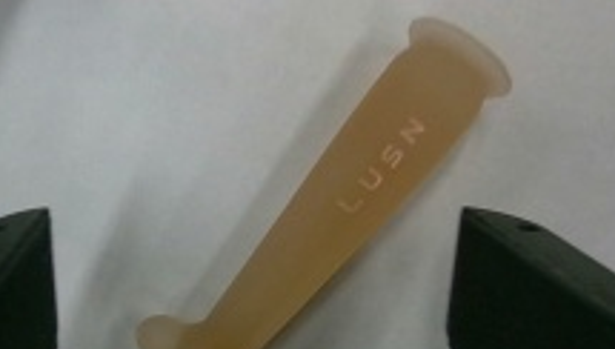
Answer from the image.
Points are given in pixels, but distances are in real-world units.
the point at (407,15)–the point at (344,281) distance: 5 centimetres
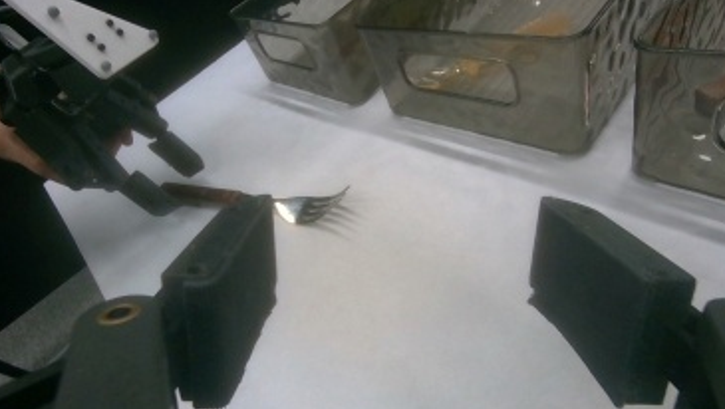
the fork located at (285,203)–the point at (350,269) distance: 9 centimetres
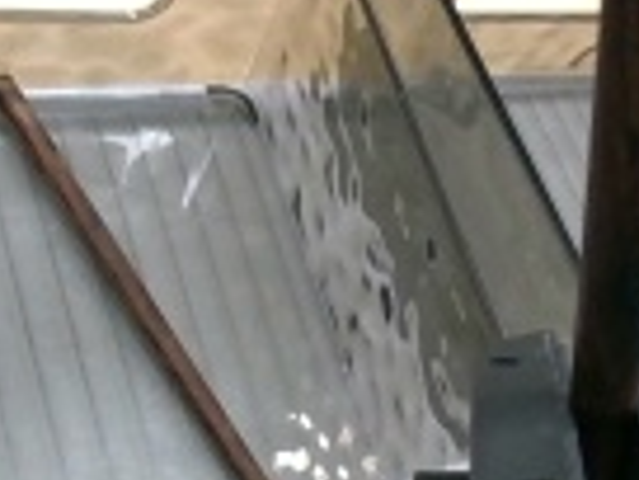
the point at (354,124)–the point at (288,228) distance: 5 centimetres
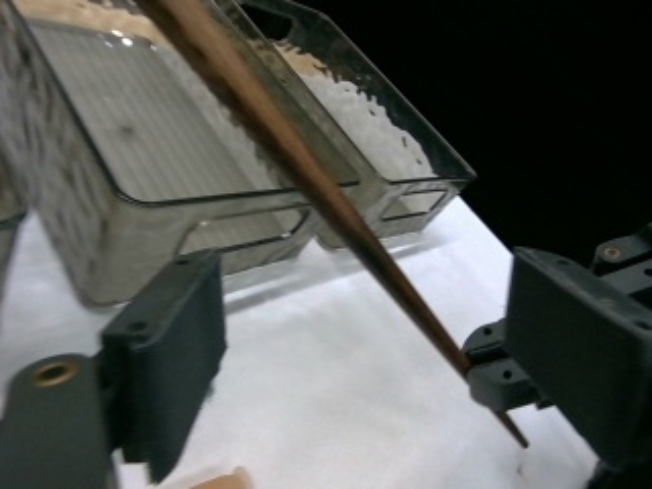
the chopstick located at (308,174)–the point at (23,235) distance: 20 centimetres
